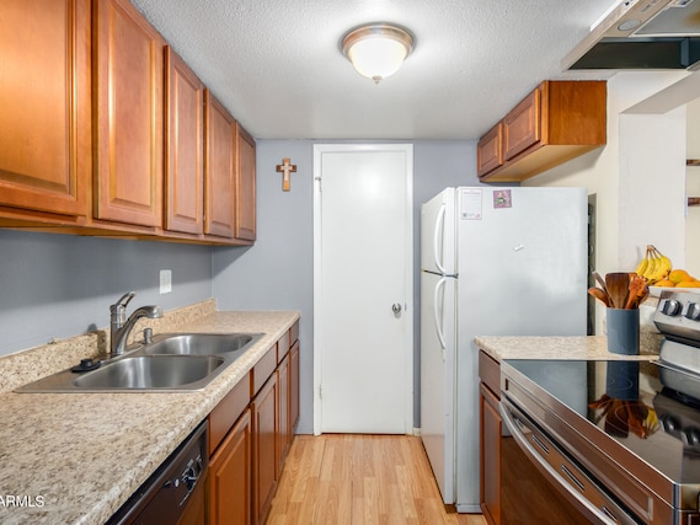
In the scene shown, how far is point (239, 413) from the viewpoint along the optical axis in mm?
1459

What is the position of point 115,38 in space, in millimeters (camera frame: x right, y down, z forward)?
(-677, -645, 1152)

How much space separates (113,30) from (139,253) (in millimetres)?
1060

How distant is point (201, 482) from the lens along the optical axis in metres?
1.09

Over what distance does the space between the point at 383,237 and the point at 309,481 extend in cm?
163

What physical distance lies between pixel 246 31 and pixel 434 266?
144 centimetres

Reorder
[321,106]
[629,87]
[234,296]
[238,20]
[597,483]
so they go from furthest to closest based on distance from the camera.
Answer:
[234,296]
[321,106]
[629,87]
[238,20]
[597,483]

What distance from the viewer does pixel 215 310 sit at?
289cm

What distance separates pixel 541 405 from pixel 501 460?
53 cm

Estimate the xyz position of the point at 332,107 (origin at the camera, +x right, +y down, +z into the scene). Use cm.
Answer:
(-10, -88, 226)

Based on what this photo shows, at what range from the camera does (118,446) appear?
0.81m

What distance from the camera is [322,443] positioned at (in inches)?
110

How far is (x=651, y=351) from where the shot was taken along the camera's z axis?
5.37ft

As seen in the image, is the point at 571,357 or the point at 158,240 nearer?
the point at 571,357

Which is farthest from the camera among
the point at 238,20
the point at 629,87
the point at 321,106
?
the point at 321,106

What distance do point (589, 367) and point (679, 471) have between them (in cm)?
73

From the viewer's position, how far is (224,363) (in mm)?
1440

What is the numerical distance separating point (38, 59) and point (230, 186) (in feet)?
4.65

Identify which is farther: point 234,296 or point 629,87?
point 234,296

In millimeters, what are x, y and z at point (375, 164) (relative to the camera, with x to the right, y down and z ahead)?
(188, -714, 2892)

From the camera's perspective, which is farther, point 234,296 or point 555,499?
point 234,296

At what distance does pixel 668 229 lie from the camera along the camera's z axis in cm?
185

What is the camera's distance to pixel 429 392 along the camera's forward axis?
7.89 feet
